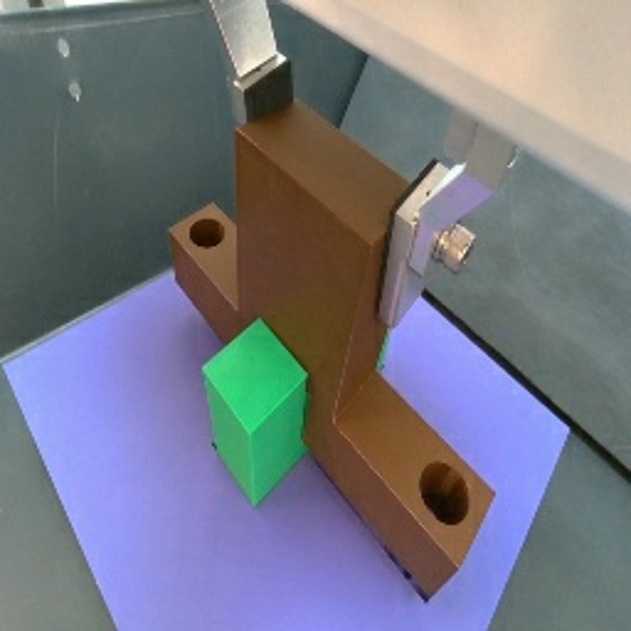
I'm trying to tell which is farther from the camera, the green block near (257, 390) or the purple board near (112, 405).
1. the purple board 2. the green block
Answer:
1.
What's the green block near (257, 390)'s width?
1. 10.7 cm 2. 21.9 cm 3. 5.3 cm 4. 44.8 cm
Answer:
3.
